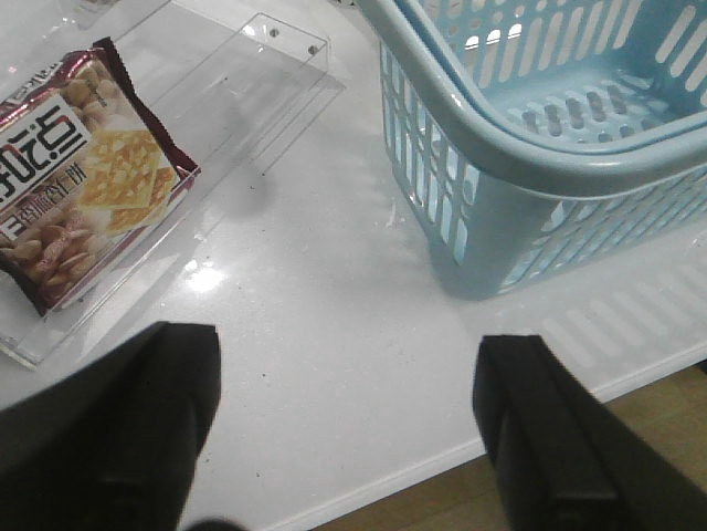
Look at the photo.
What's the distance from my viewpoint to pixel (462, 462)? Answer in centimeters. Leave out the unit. 32.7
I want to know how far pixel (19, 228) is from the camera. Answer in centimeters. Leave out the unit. 32.3
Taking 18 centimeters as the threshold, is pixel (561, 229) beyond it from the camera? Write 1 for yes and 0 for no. 1
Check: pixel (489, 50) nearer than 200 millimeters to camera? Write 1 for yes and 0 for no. 0
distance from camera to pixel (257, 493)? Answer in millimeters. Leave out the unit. 318
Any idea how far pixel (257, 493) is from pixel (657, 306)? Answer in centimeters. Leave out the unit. 29.4
